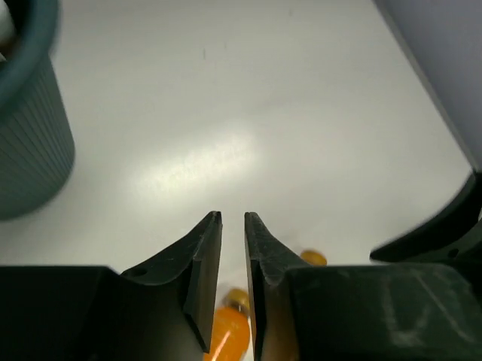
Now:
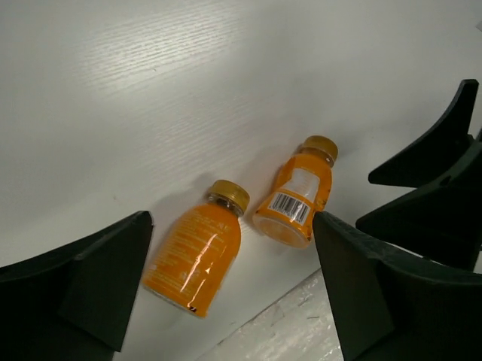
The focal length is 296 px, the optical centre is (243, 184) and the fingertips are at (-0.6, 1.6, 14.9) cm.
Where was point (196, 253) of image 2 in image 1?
[214, 347]
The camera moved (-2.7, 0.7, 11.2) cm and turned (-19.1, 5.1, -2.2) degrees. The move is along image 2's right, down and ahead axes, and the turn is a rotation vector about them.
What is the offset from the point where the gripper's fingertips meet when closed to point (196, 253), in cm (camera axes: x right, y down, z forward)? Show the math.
Same point in image 1: (214, 347)
Lens distortion: small, but there's too little parallax to triangulate reliably
Estimated depth ≈ 23.6 cm
Right of the camera = (x - centre x) · depth / focal length = (196 - 243) · 23.6 / 296 = -3.7 cm
Down from the camera = (y - centre y) · depth / focal length = (253 - 184) · 23.6 / 296 = 5.5 cm
Offset = (right, down, depth) - fingertips = (-3.7, 5.5, 23.6) - (-0.6, 1.6, 14.9) = (-3.1, 3.9, 8.7) cm
Between the fingers? no
